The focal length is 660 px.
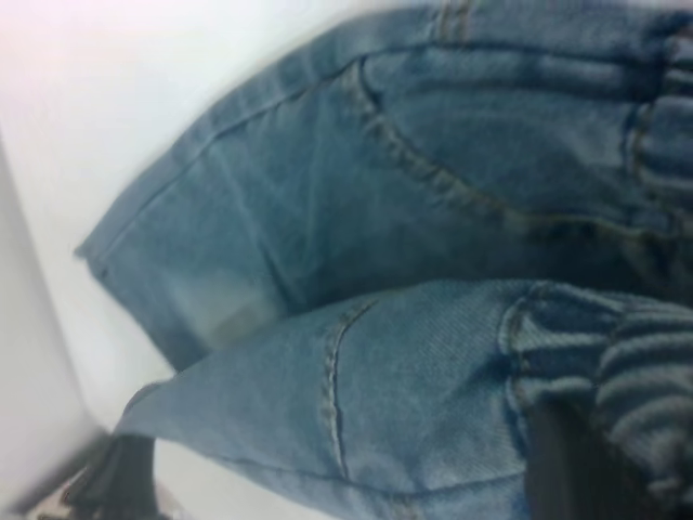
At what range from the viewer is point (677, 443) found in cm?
10.7

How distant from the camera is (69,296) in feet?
2.17

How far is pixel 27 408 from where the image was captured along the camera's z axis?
81.8cm

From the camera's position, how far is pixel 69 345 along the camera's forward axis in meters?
0.79

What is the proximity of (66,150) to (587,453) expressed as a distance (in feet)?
1.45

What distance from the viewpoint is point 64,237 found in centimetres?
56.5

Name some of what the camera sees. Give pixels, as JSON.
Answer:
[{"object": "ruched band", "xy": [639, 358]}]

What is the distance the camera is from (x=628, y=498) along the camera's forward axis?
0.09 m

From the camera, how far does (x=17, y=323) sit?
0.70m

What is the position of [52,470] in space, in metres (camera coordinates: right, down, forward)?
(-0.420, 0.300, 0.971)

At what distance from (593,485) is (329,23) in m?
0.20

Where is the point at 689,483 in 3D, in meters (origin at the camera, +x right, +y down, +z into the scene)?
(0.054, 0.034, 0.104)

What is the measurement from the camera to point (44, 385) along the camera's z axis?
81.5cm
